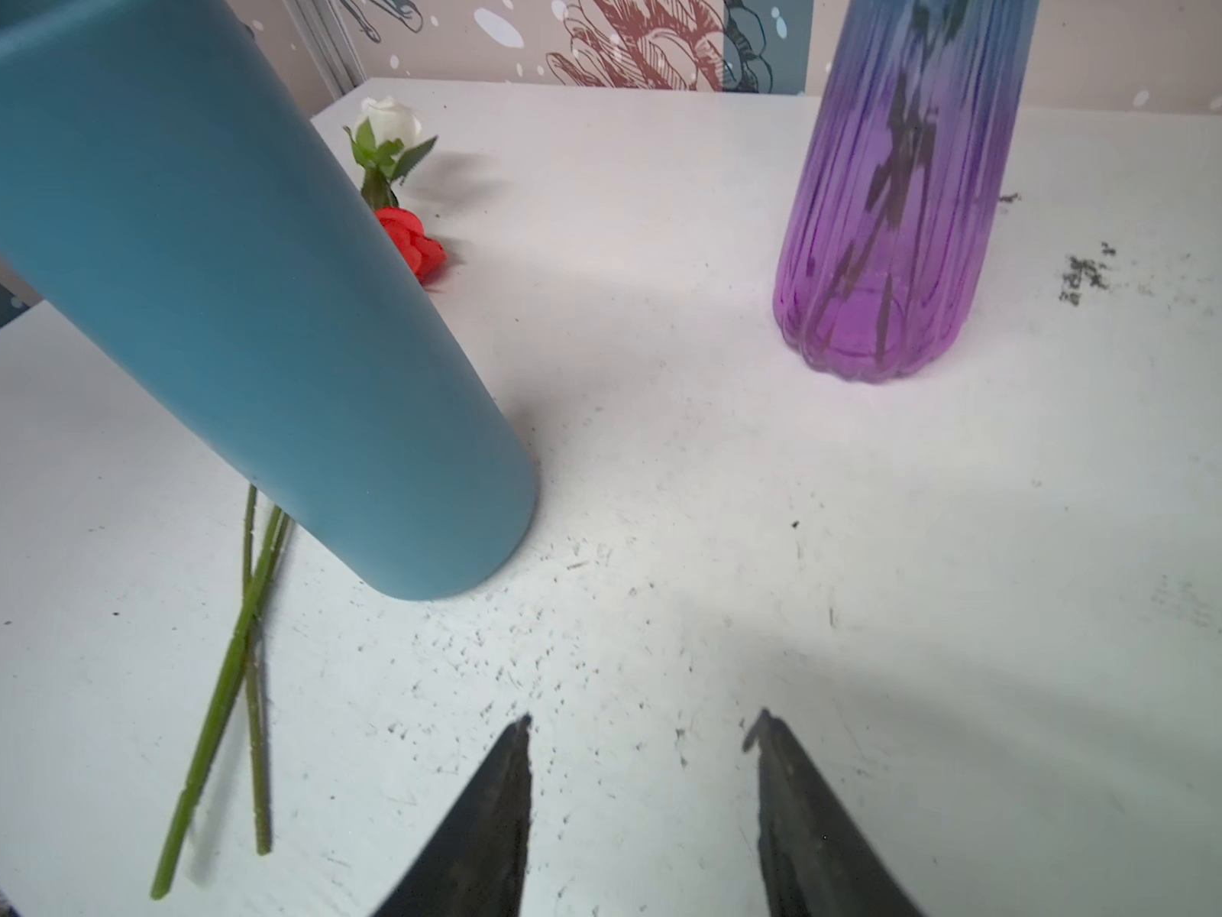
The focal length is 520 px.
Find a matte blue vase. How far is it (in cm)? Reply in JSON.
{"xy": [116, 141], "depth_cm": 10.6}
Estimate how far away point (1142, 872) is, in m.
0.169
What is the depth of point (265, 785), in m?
0.220
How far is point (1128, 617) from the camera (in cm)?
21.3
